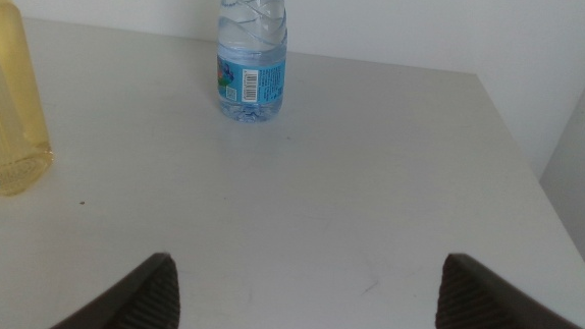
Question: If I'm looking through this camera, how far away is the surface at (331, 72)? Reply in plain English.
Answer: I'd say 57.8 centimeters.

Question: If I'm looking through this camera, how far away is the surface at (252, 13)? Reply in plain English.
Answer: I'd say 39.1 centimeters.

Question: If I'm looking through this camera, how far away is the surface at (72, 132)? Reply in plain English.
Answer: I'd say 40.9 centimeters.

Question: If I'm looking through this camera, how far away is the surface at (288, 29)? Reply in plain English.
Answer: I'd say 59.4 centimeters.

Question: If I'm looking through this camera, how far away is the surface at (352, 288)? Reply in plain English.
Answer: I'd say 29.2 centimeters.

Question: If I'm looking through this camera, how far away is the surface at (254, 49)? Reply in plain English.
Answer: I'd say 40.0 centimeters.

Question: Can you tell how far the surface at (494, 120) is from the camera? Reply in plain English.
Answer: Around 51.3 centimeters.

